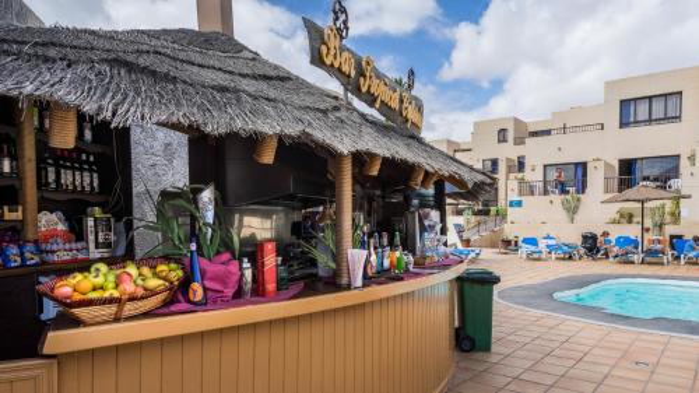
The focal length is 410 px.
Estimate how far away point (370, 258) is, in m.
3.630
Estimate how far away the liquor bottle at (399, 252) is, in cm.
392.5
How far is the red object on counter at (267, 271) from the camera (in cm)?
271.1
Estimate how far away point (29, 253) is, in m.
3.695
